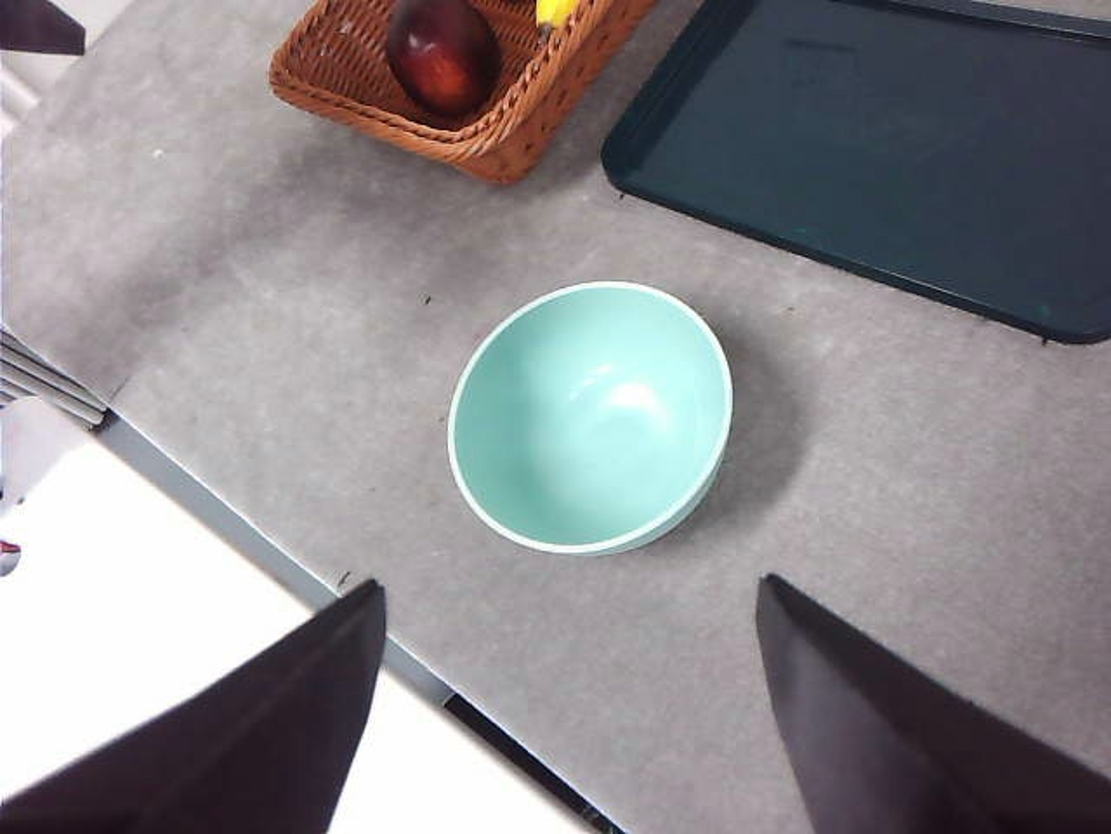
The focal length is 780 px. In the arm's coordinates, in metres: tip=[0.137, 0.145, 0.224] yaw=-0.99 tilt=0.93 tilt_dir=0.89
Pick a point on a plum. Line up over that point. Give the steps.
Plum: at (443, 54)
Spot straight below the gripper: (770, 744)
Gap right in the image ≈ -0.129 m
Gap up in the image ≈ 0.352 m
Image right, in the arm's axes = (cos(yaw), sin(yaw)) = (cos(-0.99), sin(-0.99)) = (0.549, -0.836)
Image up, in the arm's axes = (-sin(yaw), cos(yaw)) = (0.836, 0.549)
Move = gap right · image right + gap up · image up = -0.129 · (0.549, -0.836) + 0.352 · (0.836, 0.549) = (0.223, 0.301) m
Target = tip + move = (0.137, 0.145) + (0.223, 0.301) = (0.360, 0.446) m
Distance to move = √(0.223² + 0.301²) = 0.375 m
Already lined up (within 0.02 m)? 0.375 ≥ 0.02, so no
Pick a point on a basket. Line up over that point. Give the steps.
Basket: at (502, 141)
Spot straight below the gripper: (770, 744)
Gap right in the image ≈ -0.092 m
Gap up in the image ≈ 0.277 m
Image right, in the arm's axes = (cos(yaw), sin(yaw)) = (cos(-0.99), sin(-0.99)) = (0.549, -0.836)
Image up, in the arm's axes = (-sin(yaw), cos(yaw)) = (0.836, 0.549)
Move = gap right · image right + gap up · image up = -0.092 · (0.549, -0.836) + 0.277 · (0.836, 0.549) = (0.181, 0.229) m
Target = tip + move = (0.137, 0.145) + (0.181, 0.229) = (0.318, 0.374) m
Distance to move = √(0.181² + 0.229²) = 0.292 m
Already lined up (within 0.02 m)? 0.292 ≥ 0.02, so no
